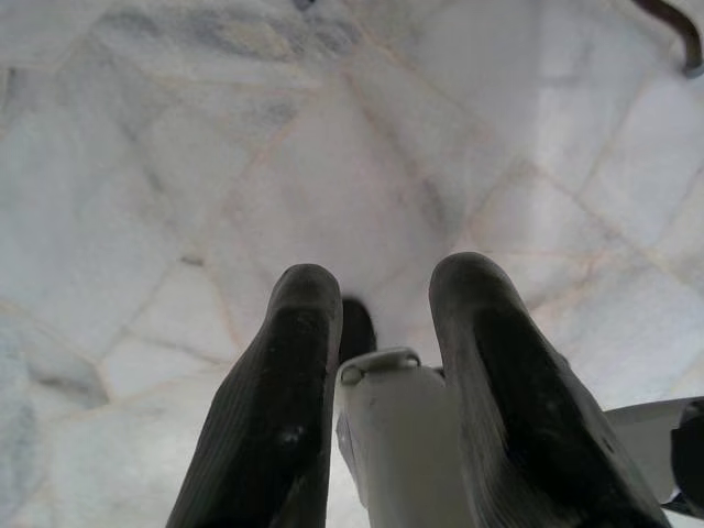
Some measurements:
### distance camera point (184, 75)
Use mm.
664 mm, roughly.

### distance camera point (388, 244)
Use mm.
664 mm, roughly.

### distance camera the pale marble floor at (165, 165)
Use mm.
655 mm, roughly.

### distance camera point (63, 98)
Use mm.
656 mm, roughly.

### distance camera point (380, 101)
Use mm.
676 mm, roughly.

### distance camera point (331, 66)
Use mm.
675 mm, roughly.

